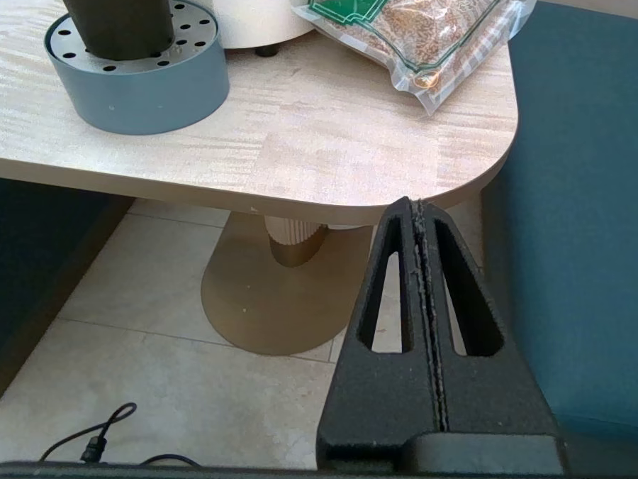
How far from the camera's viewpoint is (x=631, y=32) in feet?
3.458

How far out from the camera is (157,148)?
334 mm

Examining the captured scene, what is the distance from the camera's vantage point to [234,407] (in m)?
0.902

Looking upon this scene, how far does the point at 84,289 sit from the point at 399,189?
992mm

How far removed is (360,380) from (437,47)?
13.22 inches

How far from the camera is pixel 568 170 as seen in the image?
0.751 meters

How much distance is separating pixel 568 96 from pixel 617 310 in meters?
0.521

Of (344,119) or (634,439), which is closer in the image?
(344,119)

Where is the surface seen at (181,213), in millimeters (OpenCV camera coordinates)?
(-356, -68, 1239)

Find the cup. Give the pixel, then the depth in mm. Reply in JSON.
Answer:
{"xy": [115, 13], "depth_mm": 308}

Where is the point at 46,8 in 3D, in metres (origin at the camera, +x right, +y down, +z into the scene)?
(-0.265, -0.226, 0.474)

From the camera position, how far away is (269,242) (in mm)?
1140

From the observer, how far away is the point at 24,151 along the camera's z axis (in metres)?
0.333

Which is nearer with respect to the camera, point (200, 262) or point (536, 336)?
point (536, 336)

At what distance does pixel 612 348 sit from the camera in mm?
541

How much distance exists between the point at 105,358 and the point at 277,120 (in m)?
0.820

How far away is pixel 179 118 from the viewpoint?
13.66 inches

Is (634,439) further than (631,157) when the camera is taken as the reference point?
No
